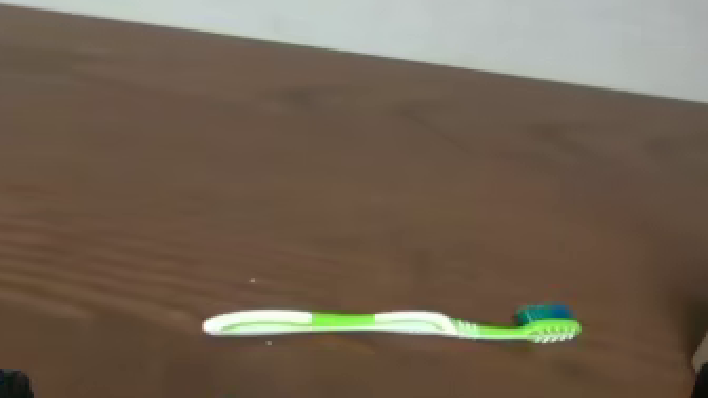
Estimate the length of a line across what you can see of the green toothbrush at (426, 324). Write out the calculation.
Physical size ≈ 18.8 cm
Edge pixels: (205, 324), (578, 324)
Size in pixels = 578 - 205 = 373 px
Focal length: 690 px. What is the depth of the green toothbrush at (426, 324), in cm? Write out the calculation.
Depth = focal length * physical size / size in pixels = 690 * 18.8 / 373 = 34.8 cm
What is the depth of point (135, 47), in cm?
56.6
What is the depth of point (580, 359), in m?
0.337
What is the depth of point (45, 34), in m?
0.561
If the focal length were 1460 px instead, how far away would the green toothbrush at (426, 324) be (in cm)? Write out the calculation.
Depth = focal length * physical size / size in pixels = 1460 * 18.8 / 373 = 73.6 cm
